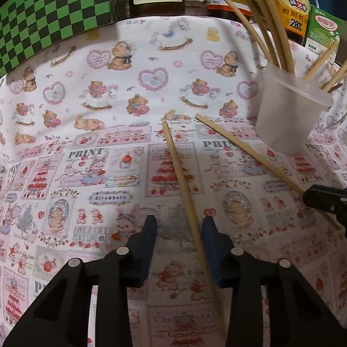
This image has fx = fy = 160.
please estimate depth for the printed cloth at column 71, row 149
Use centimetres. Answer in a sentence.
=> The printed cloth at column 71, row 149 lies at roughly 19.4 cm from the camera.
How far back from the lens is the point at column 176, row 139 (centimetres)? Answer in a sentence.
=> The point at column 176, row 139 lies at roughly 19.7 cm from the camera.
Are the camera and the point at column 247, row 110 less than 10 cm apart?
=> nope
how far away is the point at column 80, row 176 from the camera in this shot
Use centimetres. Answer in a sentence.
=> The point at column 80, row 176 sits 16.3 cm from the camera.
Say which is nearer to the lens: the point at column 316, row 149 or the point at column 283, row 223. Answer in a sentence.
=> In the comparison between the point at column 316, row 149 and the point at column 283, row 223, the closer to the camera is the point at column 283, row 223.
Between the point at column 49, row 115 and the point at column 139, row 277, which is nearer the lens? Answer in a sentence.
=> Of the point at column 139, row 277 and the point at column 49, row 115, the shallower in depth is the point at column 139, row 277.
